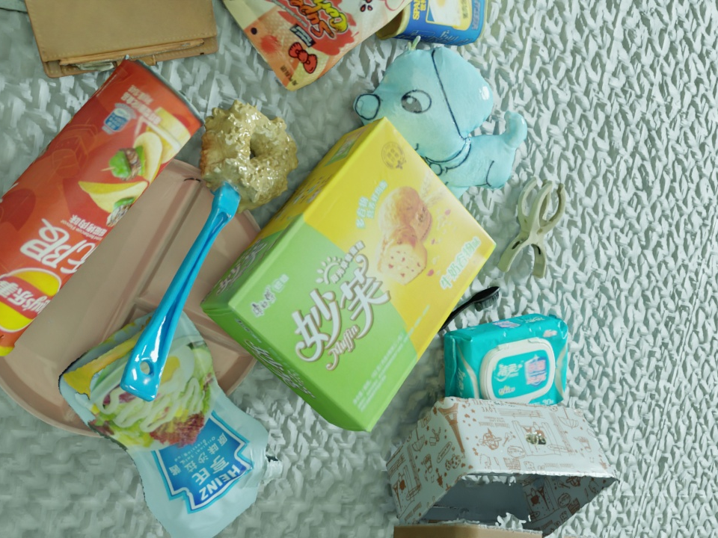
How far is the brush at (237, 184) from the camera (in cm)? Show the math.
Edges: (250, 104), (152, 400)
Actual span across the view ≈ 23.0 cm
Apparent span = √((250 − 152)² + (400 − 104)²) = 312 px
Focal length ≈ 690 px
Distance = focal length × actual span ÷ apparent span = 690 × 23.0 ÷ 312 = 50.9 cm
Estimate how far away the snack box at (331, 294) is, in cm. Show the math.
Edges: (440, 179), (275, 376)
Actual span across the view ≈ 21.3 cm
Apparent span = √((440 − 275)² + (376 − 179)²) = 257 px
Distance = focal length × actual span ÷ apparent span = 690 × 21.3 ÷ 257 = 57.2 cm
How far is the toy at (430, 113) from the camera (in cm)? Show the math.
Edges: (385, 70), (512, 172)
Actual span across the view ≈ 14.5 cm
Apparent span = √((512 − 385)² + (172 − 70)²) = 163 px
Distance = focal length × actual span ÷ apparent span = 690 × 14.5 ÷ 163 = 61.4 cm
